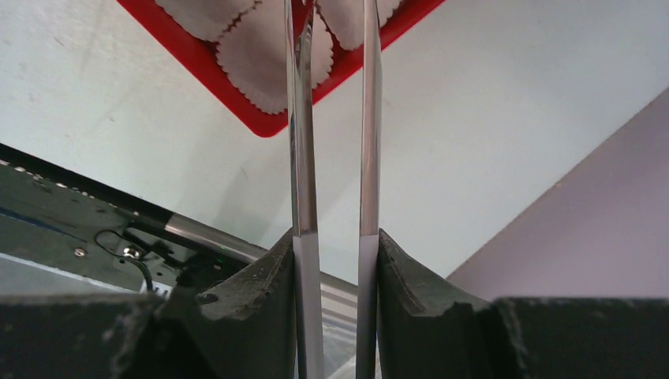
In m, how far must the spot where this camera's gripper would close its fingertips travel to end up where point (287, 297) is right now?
0.062

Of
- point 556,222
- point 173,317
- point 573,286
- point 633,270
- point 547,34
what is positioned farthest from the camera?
point 556,222

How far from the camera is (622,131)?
1.069 ft

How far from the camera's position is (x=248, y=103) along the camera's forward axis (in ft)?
0.827

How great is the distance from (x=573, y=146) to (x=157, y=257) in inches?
17.62

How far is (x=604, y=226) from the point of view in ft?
1.125

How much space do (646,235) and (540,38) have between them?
209 mm

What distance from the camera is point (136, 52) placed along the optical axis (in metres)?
0.258

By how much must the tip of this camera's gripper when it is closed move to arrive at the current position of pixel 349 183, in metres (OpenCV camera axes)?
(0.012, -0.024, 0.191)

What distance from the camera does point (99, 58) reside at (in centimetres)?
25.8

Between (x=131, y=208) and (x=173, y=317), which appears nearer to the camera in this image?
(x=173, y=317)

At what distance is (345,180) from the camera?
0.338 m

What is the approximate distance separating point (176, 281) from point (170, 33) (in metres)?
0.275

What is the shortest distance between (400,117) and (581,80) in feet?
0.526

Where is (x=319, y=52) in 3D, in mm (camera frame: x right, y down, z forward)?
(-13, -98, 241)

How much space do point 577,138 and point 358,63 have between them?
0.237 metres

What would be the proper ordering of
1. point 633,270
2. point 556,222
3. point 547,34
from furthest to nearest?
point 556,222 > point 633,270 > point 547,34

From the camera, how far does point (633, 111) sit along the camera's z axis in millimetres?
313

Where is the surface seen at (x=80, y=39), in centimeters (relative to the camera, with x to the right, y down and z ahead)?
(-19.2, -11.2, 25.0)

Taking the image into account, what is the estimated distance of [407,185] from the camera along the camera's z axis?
0.345 metres

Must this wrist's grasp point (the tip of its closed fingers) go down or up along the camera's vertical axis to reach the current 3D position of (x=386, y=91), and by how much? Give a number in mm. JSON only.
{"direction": "up", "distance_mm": 101}

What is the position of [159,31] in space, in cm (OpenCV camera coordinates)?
(-10.7, -9.5, 20.2)

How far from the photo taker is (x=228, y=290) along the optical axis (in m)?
0.079

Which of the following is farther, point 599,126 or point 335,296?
point 335,296

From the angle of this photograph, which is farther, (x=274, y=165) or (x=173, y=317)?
(x=274, y=165)

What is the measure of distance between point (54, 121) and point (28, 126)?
0.023 meters

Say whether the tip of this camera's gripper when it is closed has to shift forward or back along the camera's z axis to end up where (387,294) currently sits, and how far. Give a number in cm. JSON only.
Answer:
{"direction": "back", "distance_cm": 7.5}
